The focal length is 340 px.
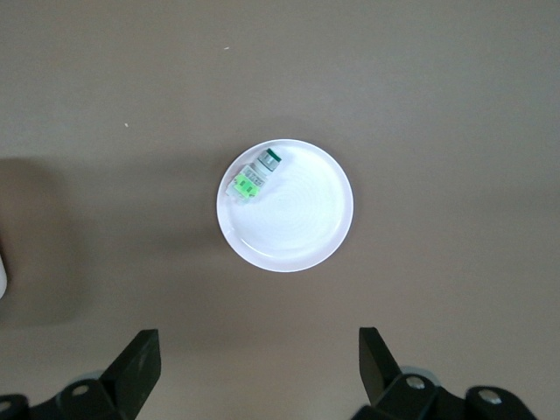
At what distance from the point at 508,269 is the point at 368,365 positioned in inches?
18.44

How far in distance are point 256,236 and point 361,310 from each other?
19.5cm

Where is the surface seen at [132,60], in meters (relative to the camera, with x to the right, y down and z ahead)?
(-0.193, -0.194, 0.434)

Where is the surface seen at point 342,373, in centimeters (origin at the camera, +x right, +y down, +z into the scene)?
(9.6, 25.7, 53.5)

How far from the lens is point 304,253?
48.1 cm

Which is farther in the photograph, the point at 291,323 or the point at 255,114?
the point at 291,323

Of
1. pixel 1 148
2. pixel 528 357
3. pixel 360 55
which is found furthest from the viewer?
pixel 528 357

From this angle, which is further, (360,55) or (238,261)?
(238,261)

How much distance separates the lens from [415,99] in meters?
0.44

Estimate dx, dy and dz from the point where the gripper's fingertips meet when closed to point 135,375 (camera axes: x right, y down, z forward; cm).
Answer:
(-4.4, 0.1, -4.0)

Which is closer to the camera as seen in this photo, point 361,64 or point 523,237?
point 361,64

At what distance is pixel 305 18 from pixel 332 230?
27.5 centimetres

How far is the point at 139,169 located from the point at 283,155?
0.653 ft

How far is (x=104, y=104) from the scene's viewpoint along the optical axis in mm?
447

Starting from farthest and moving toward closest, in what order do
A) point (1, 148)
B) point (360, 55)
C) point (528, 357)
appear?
point (528, 357) > point (1, 148) > point (360, 55)

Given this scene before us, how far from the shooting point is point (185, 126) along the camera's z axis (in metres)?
0.45

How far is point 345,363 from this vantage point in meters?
0.53

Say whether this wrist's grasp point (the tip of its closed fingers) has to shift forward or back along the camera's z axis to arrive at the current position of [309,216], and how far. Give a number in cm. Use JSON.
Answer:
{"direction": "forward", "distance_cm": 30.8}

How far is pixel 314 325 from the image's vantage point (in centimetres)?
51.7

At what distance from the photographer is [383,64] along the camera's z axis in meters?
0.43

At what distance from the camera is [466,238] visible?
48.2 centimetres

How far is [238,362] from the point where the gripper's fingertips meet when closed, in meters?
0.41

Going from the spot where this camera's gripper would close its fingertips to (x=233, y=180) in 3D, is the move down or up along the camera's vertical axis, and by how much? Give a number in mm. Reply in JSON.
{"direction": "up", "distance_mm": 100}

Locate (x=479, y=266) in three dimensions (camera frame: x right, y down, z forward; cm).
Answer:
(28.8, 8.1, 49.2)

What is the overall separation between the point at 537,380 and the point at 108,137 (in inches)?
29.30

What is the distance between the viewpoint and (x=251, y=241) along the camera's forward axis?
0.48 meters

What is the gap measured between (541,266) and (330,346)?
33.2 cm
